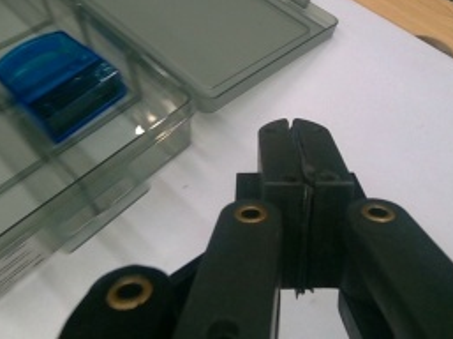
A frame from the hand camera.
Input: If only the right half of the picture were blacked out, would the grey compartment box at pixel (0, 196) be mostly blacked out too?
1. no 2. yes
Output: 1
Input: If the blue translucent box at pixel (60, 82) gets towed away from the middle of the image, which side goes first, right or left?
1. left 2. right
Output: 1
